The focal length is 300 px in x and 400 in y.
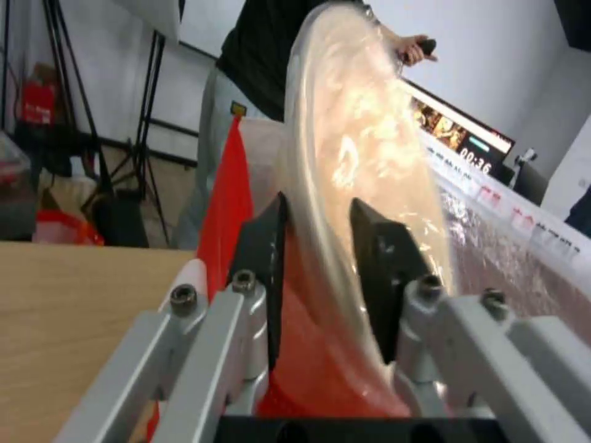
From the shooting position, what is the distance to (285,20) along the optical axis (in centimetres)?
86.9

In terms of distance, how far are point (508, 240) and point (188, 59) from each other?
2.51 metres

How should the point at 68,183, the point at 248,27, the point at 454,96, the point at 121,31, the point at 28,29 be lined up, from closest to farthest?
the point at 248,27, the point at 68,183, the point at 28,29, the point at 121,31, the point at 454,96

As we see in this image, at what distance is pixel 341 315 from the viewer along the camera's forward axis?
125mm

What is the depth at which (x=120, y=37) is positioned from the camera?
2.22m

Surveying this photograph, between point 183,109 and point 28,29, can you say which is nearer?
point 28,29

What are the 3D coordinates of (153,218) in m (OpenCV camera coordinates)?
(-0.921, -0.022, 1.949)

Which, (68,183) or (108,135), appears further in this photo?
(108,135)

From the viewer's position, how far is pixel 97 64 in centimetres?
222.2

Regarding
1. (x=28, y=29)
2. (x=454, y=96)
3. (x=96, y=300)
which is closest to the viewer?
(x=96, y=300)

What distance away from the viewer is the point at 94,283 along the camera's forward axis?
412 mm

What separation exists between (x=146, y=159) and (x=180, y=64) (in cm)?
76.7

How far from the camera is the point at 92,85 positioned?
2260 millimetres

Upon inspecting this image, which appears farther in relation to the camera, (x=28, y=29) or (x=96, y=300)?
(x=28, y=29)

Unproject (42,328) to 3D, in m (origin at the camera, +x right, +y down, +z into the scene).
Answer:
(-0.287, 0.090, 0.336)

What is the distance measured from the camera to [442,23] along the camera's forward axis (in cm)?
302.8

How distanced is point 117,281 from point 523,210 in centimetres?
51.7

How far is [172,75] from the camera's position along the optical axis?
7.723 feet

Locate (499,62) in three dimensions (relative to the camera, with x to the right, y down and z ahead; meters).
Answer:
(2.460, -1.442, 3.551)

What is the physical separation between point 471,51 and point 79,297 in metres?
3.98

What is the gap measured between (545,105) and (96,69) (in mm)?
5556

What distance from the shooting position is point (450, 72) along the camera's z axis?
3.31 m

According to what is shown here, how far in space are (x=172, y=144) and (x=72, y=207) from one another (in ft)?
3.38
